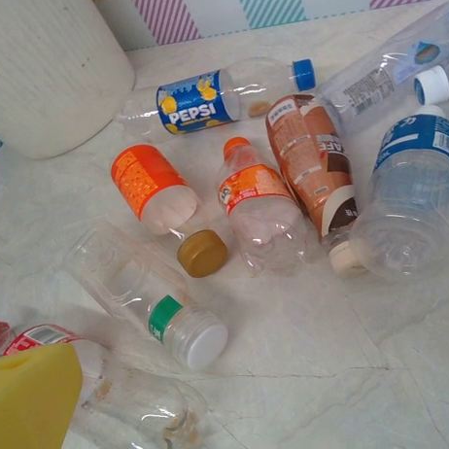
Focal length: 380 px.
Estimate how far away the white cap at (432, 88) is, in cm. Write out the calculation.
True size ≈ 2.9 cm
Edge pixels: (427, 70), (437, 102)
Size in the image = √((437 - 427)² + (102 - 70)²) = 34 px
Distance from the camera = focal length × true size / size in the image = 380 × 2.9 / 34 = 32.4 cm
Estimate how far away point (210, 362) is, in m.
0.278
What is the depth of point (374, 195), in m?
0.258
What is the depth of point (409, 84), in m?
0.347
